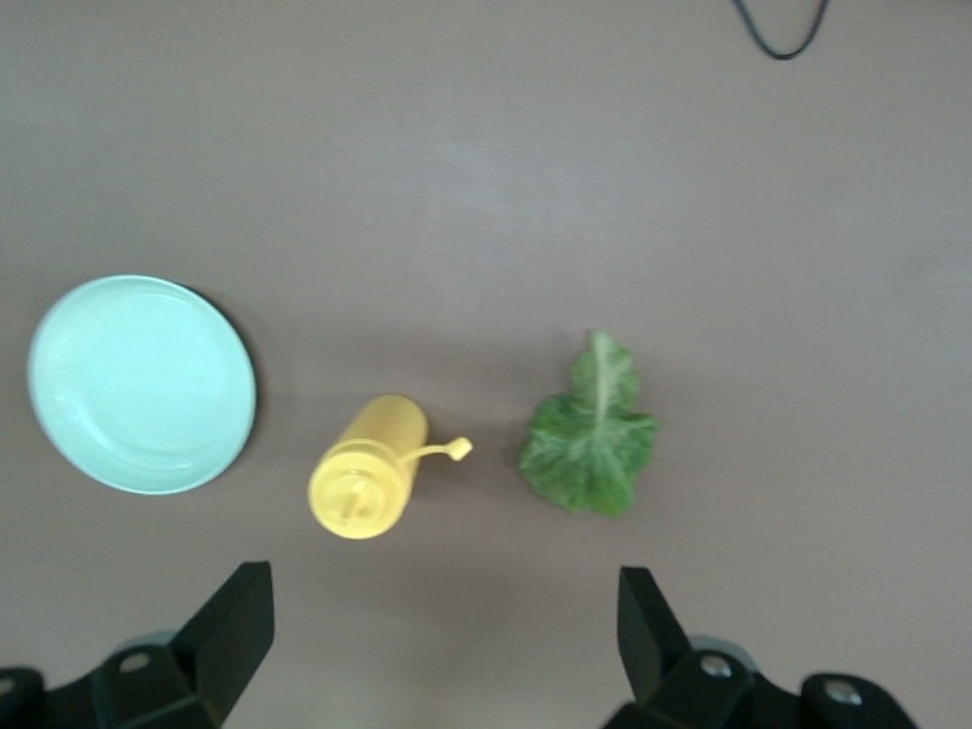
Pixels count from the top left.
Which direction should a lid resting on the yellow squeeze bottle located at (359, 492) be shifted in the image to cover the green lettuce leaf instead, left or right?
a. left b. right
b. right
If you extend the line from the green lettuce leaf through the yellow squeeze bottle located at (359, 492) beyond the yellow squeeze bottle located at (359, 492), does it keep heading left or right horizontally?
a. right b. left
b. left
